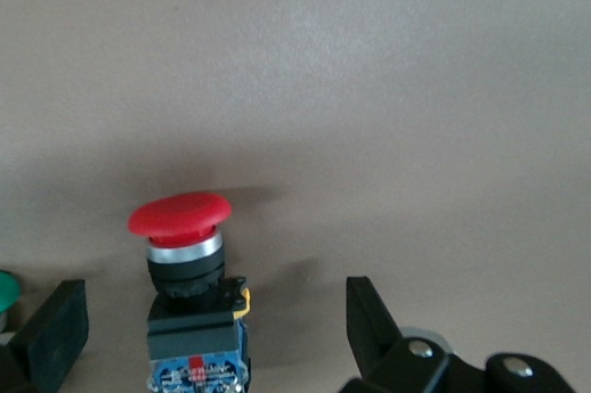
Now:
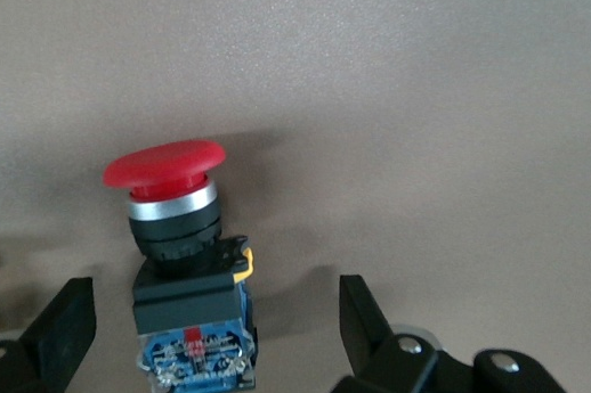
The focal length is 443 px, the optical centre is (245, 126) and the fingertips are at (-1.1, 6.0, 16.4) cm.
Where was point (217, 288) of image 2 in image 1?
[219, 324]
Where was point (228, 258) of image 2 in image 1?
[229, 297]
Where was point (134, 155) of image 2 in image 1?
[153, 205]
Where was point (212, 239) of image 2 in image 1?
[217, 281]
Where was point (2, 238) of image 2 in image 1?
[34, 268]
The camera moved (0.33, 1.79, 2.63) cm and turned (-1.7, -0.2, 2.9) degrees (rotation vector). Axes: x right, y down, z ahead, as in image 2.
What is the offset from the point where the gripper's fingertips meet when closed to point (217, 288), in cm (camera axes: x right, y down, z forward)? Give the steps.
In image 1: (219, 324)
Lens distortion: small
Corrected for the turn = (219, 324) rotated by (1.7, 0.2, -2.9) degrees = (230, 309)
Disparity in y = 309 − 288 = 21 px
Pixels from centre = 309 − 126 = 183 px
Depth = (focal length × move down − pixels from centre × move ahead) ÷ disparity = (443 × 1.79 − 183 × 2.63) ÷ 21 = (792.97 − 481.29) ÷ 21 = 311.68 ÷ 21 = 14.8 cm
Right of the camera = (x − centre x) × depth ÷ focal length = (217 − 245) × 14.8 ÷ 443 = -0.9 cm
Down from the camera = (y − centre y) × depth ÷ focal length = (288 − 126) × 14.8 ÷ 443 = 5.4 cm
Offset = (right, down, depth) − fingertips = (-0.9, 5.4, 14.8) − (-1.1, 6.0, 16.4) = (0.2, -0.6, -1.6) cm
Between the fingers? yes
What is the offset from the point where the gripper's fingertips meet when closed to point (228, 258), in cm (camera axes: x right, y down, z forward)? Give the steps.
In image 1: (229, 297)
Lens distortion: small
Corrected for the turn = (229, 297) rotated by (1.7, 0.2, -2.9) degrees = (239, 283)
Disparity in y = 283 − 258 = 25 px
Pixels from centre = 283 − 126 = 157 px
Depth = (focal length × move down − pixels from centre × move ahead) ÷ disparity = (443 × 1.79 − 157 × 2.63) ÷ 25 = (792.97 − 412.91) ÷ 25 = 380.06 ÷ 25 = 15.2 cm
Right of the camera = (x − centre x) × depth ÷ focal length = (228 − 245) × 15.2 ÷ 443 = -0.6 cm
Down from the camera = (y − centre y) × depth ÷ focal length = (258 − 126) × 15.2 ÷ 443 = 4.5 cm
Offset = (right, down, depth) − fingertips = (-0.6, 4.5, 15.2) − (-1.1, 6.0, 16.4) = (0.5, -1.5, -1.2) cm
Between the fingers? maybe
